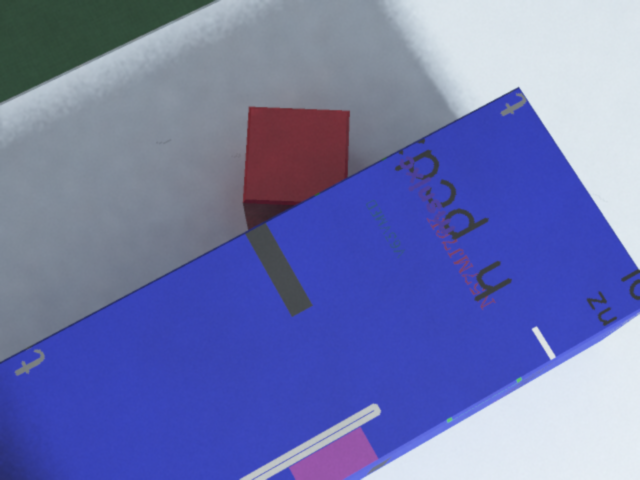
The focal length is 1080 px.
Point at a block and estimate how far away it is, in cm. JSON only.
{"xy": [291, 157], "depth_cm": 36.1}
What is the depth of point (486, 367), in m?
0.31
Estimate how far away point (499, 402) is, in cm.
37.4
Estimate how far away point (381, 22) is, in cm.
41.2
